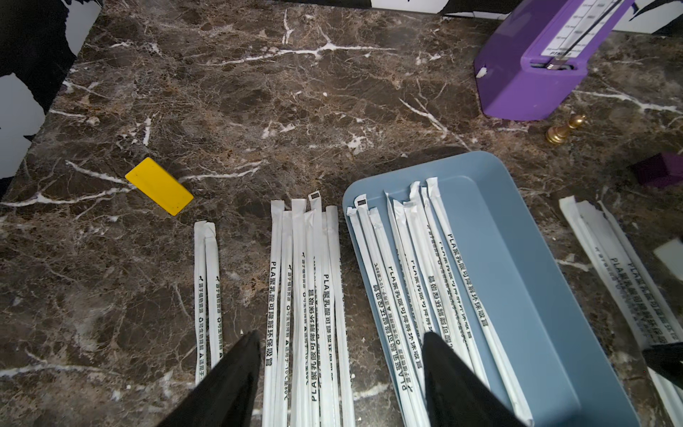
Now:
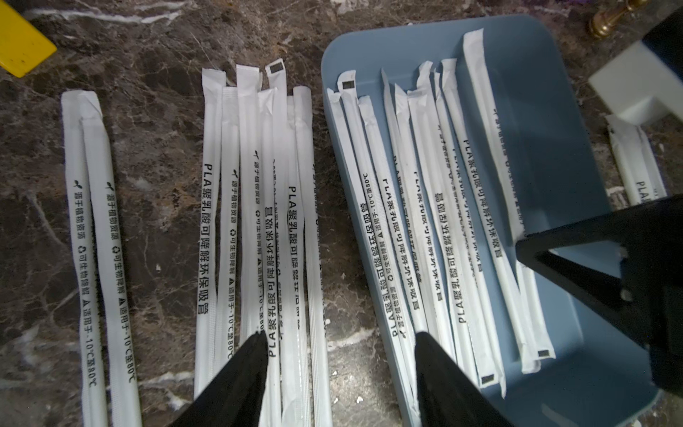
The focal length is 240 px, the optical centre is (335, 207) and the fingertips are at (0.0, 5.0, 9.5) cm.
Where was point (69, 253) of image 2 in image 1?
[192, 322]
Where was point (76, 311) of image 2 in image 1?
[194, 361]
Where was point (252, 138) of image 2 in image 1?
[301, 244]
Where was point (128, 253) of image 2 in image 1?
[224, 322]
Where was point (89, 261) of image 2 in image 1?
[204, 327]
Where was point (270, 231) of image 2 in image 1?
[312, 306]
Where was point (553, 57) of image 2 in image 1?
[505, 175]
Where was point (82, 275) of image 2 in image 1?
[200, 337]
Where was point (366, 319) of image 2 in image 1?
[382, 375]
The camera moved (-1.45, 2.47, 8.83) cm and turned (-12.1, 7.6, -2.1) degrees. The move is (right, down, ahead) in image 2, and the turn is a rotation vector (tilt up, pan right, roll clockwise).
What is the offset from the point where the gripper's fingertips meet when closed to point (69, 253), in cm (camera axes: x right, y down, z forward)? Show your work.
Match in image 1: (192, 322)
Lens distortion: small
With the camera's turn undone = (192, 322) rotated by (12.1, -7.6, 2.1) degrees = (155, 266)
Disparity in x = 155 - 69 = 86 px
Pixels from centre = 155 - 335 = -180 px
Depth = (focal length * move right - pixels from centre * move ahead) / disparity = (240 * (-1.45) - (-180) * 8.83) / 86 = (-348 - (-1589.4)) / 86 = 1241.4 / 86 = 14.4 cm
Right of the camera = (x - centre x) * depth / focal length = (69 - 335) * 14.4 / 240 = -16.0 cm
Down from the camera = (y - centre y) * depth / focal length = (253 - 207) * 14.4 / 240 = 2.8 cm
From the fingertips = (right, down, depth) - fingertips = (-16.0, 2.8, 14.4) - (0.0, 5.0, 9.5) = (-16.0, -2.2, 4.9) cm
Would the fingertips close on that exact spot? no
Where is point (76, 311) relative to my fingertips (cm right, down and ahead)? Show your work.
Match in image 1: (194, 361)
Lens distortion: small
With the camera's turn undone = (194, 361) rotated by (12.1, -7.6, 2.1) degrees = (161, 302)
Disparity in x = 161 - 76 = 85 px
Pixels from centre = 161 - 335 = -174 px
Depth = (focal length * move right - pixels from centre * move ahead) / disparity = (240 * (-1.45) - (-174) * 8.83) / 85 = (-348 - (-1536.42)) / 85 = 1188.42 / 85 = 14.0 cm
Right of the camera ~ -15.2 cm
Down from the camera ~ 5.7 cm
From the fingertips = (right, down, depth) - fingertips = (-15.2, 5.7, 14.0) - (0.0, 5.0, 9.5) = (-15.2, 0.7, 4.5) cm
Would the fingertips close on that exact spot? no
